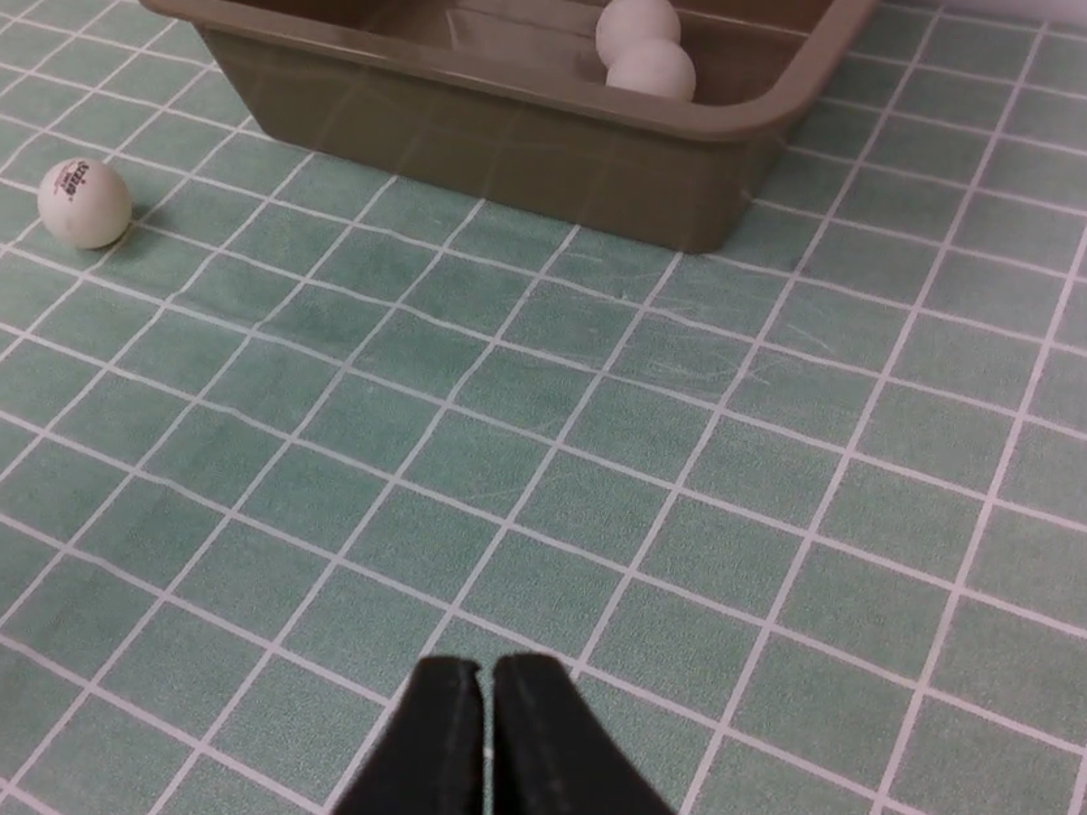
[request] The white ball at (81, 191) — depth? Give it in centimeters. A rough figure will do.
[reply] 54
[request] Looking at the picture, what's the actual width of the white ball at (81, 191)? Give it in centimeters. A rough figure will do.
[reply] 4
